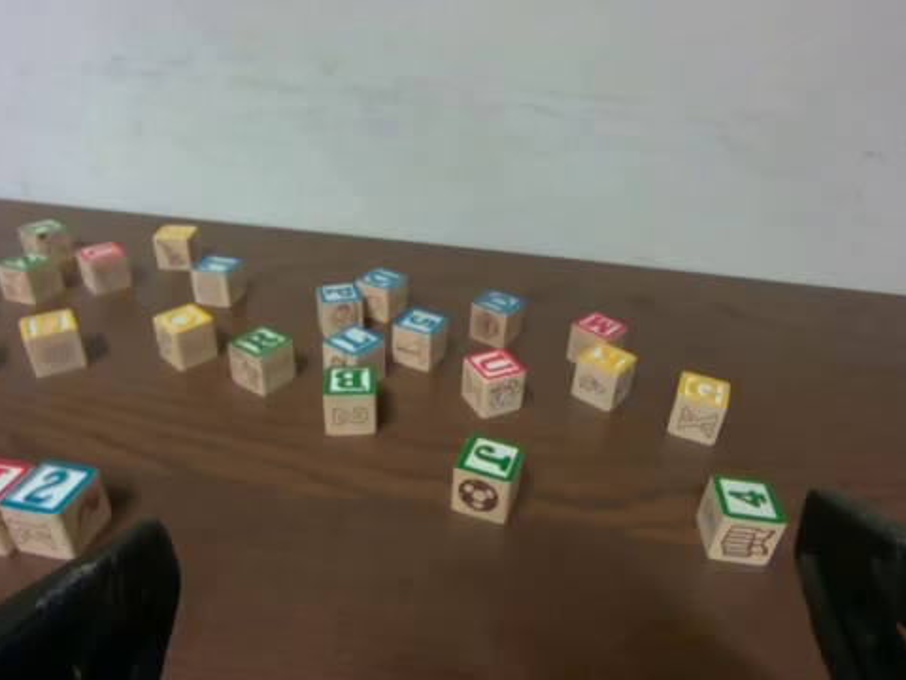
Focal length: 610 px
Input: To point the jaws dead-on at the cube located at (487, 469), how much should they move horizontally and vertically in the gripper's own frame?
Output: Right: 9mm / down: 119mm.
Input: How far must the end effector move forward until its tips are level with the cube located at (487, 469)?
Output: Around 183mm.
